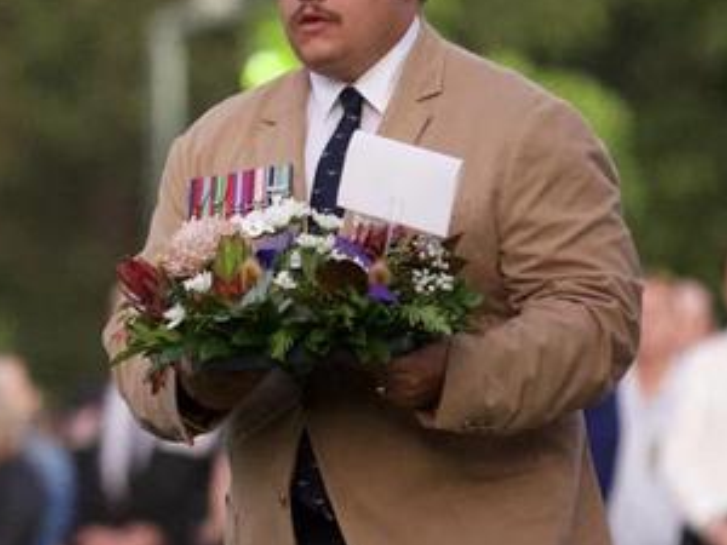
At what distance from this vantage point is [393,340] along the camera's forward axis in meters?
6.02

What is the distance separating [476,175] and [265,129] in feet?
1.52

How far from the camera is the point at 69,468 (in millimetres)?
17849

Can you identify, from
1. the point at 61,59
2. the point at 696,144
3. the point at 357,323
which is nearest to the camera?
the point at 357,323

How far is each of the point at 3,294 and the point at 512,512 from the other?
49.3 m

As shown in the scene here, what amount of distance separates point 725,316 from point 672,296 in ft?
71.9

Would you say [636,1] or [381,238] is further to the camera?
[636,1]

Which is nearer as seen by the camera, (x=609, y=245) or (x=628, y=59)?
(x=609, y=245)

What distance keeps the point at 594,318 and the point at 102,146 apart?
50.9 metres

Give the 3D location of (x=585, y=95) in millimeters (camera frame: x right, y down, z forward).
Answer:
(2458, -1963, 40521)

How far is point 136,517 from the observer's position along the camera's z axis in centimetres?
1600

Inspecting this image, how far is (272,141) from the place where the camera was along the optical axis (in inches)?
259

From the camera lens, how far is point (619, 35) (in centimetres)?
4682

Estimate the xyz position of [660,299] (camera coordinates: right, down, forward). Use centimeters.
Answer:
(131, 12, 1621)

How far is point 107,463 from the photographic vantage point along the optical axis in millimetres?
16092

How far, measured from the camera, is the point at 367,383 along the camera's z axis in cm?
636

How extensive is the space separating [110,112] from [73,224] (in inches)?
95.1

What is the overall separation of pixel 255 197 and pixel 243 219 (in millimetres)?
266

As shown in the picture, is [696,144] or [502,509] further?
[696,144]

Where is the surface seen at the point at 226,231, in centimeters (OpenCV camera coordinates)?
(-23, -7, 616)

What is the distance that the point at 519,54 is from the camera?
47845mm

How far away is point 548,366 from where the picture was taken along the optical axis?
20.2 feet

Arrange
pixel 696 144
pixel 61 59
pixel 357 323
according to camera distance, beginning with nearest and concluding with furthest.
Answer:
pixel 357 323
pixel 696 144
pixel 61 59
